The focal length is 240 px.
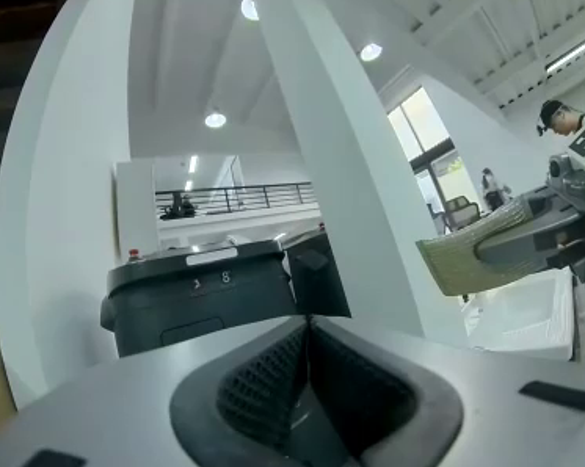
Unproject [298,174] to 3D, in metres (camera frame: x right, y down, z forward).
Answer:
(0.159, -1.557, 6.113)

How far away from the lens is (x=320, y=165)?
2.406 feet

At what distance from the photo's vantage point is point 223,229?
5.79 meters

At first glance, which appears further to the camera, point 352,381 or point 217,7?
point 217,7

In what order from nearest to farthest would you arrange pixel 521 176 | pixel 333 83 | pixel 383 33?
1. pixel 333 83
2. pixel 383 33
3. pixel 521 176

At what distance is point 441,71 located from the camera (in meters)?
2.08

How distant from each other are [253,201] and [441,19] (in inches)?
207.63

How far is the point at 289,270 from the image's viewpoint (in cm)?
115.5

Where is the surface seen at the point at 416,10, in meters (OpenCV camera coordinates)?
(1.087, -1.949, 1.374)

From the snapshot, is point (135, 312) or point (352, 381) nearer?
point (352, 381)

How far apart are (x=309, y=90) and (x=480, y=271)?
745mm

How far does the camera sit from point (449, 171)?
4.89m

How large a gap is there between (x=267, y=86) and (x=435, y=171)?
4416 mm

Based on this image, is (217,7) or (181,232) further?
(181,232)

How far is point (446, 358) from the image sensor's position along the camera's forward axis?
6.4 cm

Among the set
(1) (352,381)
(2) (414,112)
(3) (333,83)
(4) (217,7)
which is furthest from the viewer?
(2) (414,112)

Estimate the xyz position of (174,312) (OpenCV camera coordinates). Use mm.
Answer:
(-300, 208, 575)

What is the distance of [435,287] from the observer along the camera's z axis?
566mm

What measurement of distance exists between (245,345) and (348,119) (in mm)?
648

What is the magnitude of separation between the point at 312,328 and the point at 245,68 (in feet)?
14.38

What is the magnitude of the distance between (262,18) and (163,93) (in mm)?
3346

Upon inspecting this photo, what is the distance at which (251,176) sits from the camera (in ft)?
18.68

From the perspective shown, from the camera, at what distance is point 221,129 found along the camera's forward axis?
15.573ft
